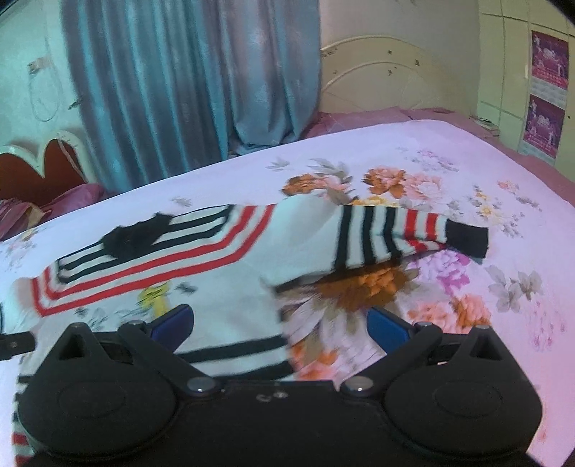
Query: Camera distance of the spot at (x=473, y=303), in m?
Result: 0.269 metres
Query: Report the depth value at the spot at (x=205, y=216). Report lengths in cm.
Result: 46.2 centimetres
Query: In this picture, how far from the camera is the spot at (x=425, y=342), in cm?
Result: 7.4 centimetres
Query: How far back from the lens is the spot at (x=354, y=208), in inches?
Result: 16.9 inches
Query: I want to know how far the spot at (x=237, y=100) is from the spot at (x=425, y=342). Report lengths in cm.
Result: 155.3 centimetres
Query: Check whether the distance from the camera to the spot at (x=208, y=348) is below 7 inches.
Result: no
